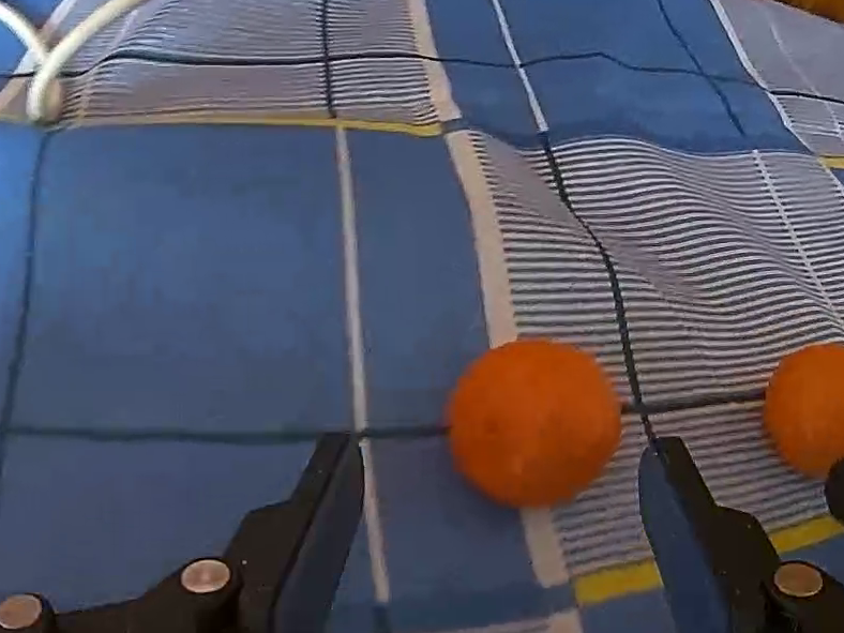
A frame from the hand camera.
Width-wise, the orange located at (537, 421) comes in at 3.8 cm.
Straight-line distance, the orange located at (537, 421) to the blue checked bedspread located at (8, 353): 13.7 cm.
